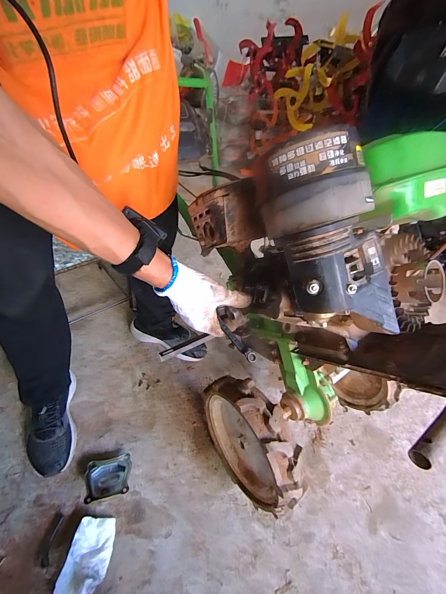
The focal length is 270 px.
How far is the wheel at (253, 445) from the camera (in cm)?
67.8
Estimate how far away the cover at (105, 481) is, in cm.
71.0
